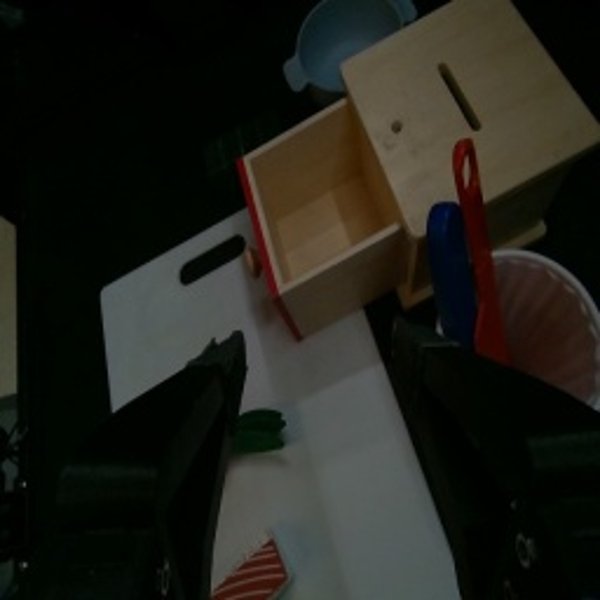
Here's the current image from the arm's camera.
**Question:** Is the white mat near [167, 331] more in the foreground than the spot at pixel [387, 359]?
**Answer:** No

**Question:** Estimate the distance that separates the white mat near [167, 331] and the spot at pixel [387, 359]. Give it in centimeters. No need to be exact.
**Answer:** 25 centimeters

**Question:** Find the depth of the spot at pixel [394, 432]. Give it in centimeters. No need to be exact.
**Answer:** 34 centimeters

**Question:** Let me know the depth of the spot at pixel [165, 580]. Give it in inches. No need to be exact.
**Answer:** 3 inches

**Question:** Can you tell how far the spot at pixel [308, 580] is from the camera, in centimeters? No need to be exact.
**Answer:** 32 centimeters

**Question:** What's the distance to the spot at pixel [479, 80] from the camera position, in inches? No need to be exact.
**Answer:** 12 inches

